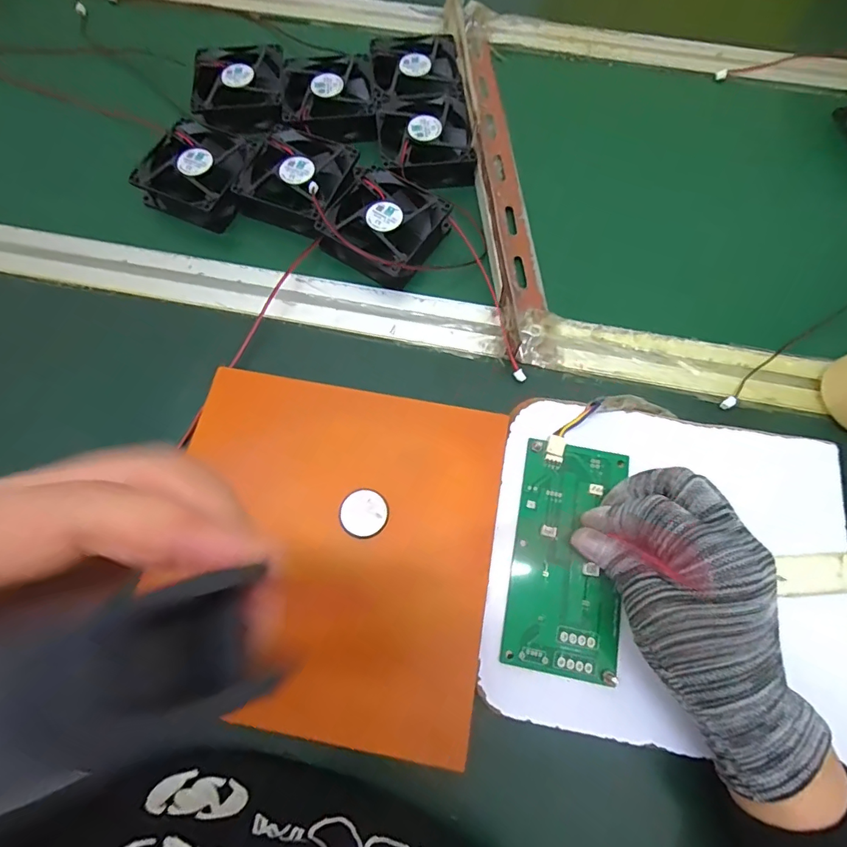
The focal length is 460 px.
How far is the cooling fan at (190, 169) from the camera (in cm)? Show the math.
Edge pixels: (129, 174), (236, 214)
Actual size ≈ 9.6 cm
Size in the image = sqrt((236 - 129)^2 + (214 - 174)^2) = 114 px
Distance from the camera = focal length * actual size / size in the image = 460 * 9.6 / 114 = 38.7 cm
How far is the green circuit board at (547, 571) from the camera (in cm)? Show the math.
Edge pixels: (586, 448), (558, 676)
Actual size ≈ 13.9 cm
Size in the image = sqrt((586 - 558)^2 + (676 - 448)^2) = 230 px
Distance from the camera = focal length * actual size / size in the image = 460 * 13.9 / 230 = 27.8 cm
